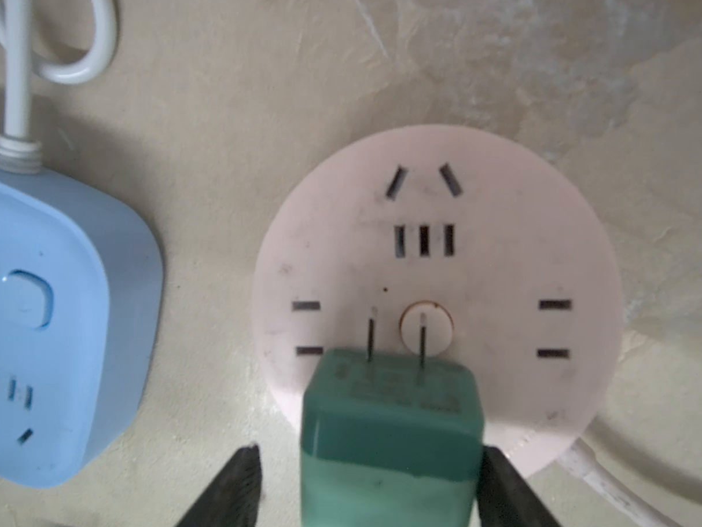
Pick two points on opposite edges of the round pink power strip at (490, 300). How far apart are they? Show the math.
Physical span ≈ 9.7 cm
Opposite edges: (260, 253), (622, 327)
Apparent span = √((622 - 260)² + (327 - 253)²) = 369 px
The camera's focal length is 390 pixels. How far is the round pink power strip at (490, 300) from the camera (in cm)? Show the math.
Distance from the camera = focal length × physical span / apparent span = 390 × 9.7 / 369 = 10.3 cm
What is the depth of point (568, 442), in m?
0.108
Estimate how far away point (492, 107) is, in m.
0.120
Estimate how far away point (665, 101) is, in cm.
11.4
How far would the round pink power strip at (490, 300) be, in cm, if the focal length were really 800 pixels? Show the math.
Distance from the camera = focal length × physical span / apparent span = 800 × 9.7 / 369 = 21.0 cm
